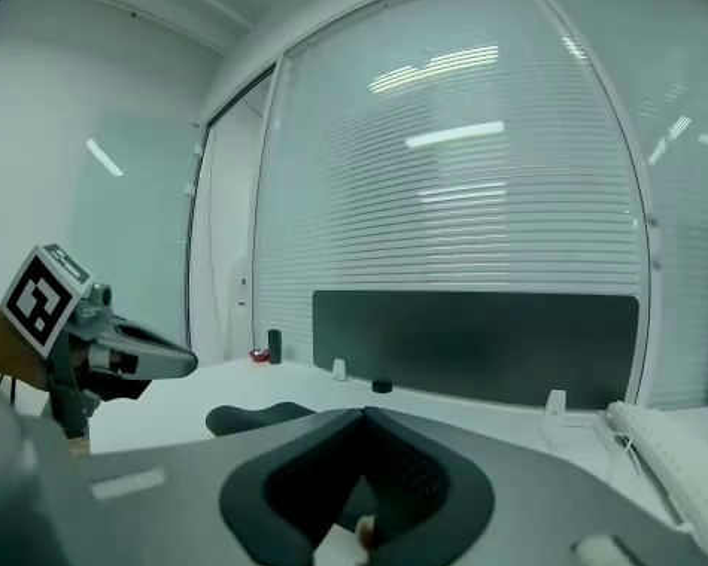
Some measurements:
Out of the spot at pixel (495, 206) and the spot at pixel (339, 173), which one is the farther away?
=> the spot at pixel (339, 173)
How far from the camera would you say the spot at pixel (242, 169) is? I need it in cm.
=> 212.2 cm
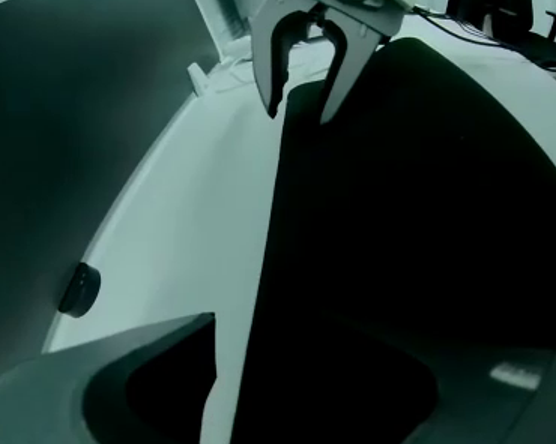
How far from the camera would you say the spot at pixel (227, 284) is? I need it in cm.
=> 14.7 cm
